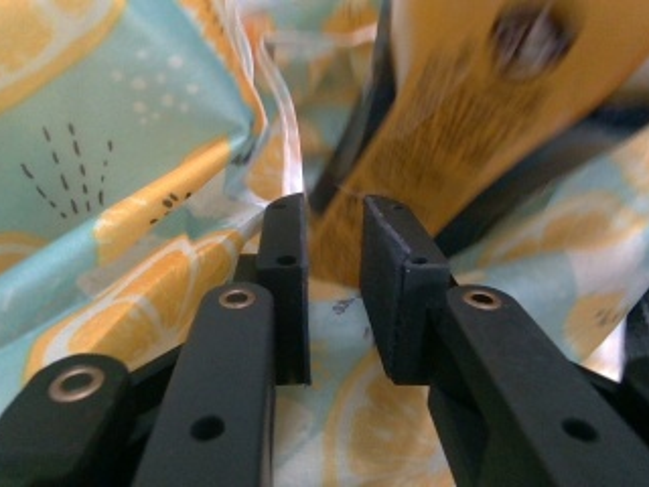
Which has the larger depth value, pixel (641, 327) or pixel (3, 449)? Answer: Pixel (641, 327).
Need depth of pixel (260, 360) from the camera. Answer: Roughly 0.060 meters.
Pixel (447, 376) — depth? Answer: Roughly 0.077 meters.
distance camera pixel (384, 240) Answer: Roughly 0.088 meters.
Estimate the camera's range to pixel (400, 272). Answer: Roughly 0.079 meters.
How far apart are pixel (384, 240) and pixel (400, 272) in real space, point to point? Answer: Roughly 0.011 meters.
